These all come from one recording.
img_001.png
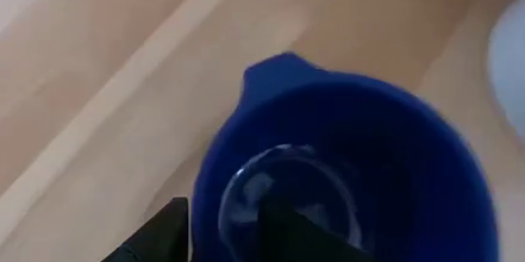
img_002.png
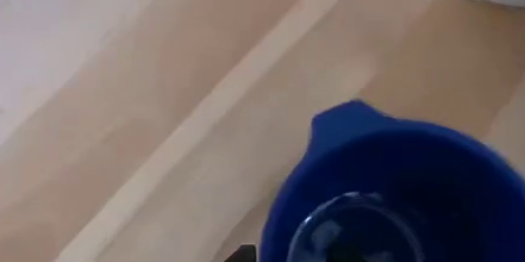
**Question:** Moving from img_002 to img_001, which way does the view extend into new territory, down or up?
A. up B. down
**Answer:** B

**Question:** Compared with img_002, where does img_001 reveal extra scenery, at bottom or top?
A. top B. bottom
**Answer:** B

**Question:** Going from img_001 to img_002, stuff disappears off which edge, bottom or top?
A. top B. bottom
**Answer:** B

